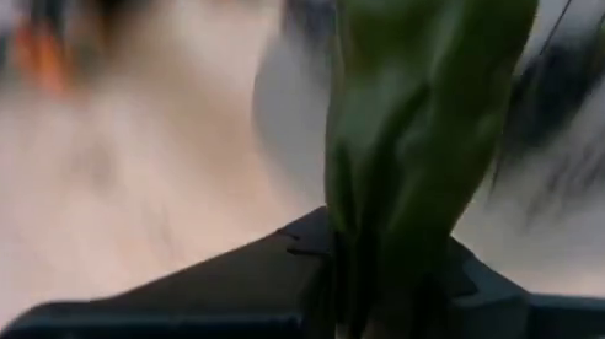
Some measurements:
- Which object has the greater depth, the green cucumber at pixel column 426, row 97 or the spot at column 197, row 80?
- The spot at column 197, row 80.
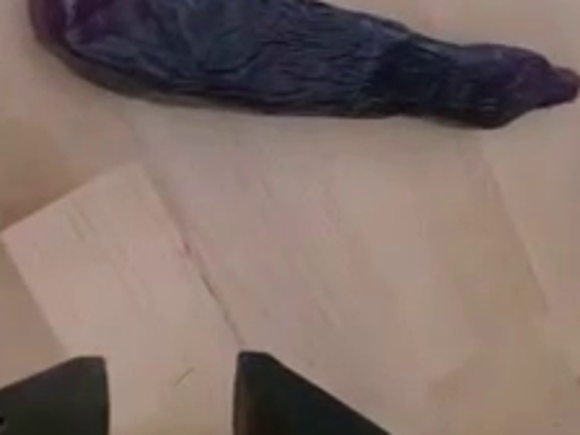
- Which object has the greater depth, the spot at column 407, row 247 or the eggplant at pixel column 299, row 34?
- The spot at column 407, row 247.
